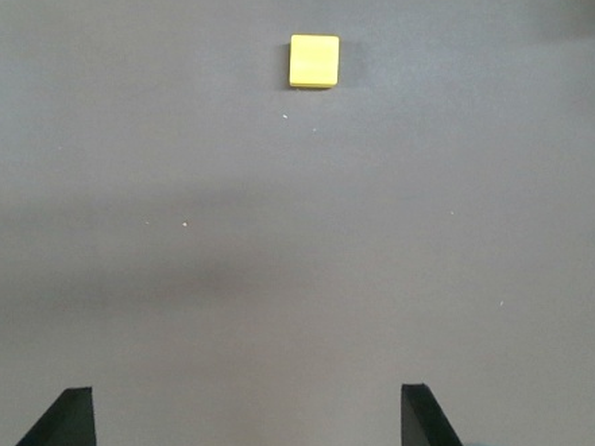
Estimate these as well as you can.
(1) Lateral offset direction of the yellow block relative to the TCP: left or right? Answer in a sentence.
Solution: To reach the yellow block, the hand has to go right.
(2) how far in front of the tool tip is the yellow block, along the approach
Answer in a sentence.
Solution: Looking down the gripper's axis, the fingertips are behind the yellow block by 0.399m.
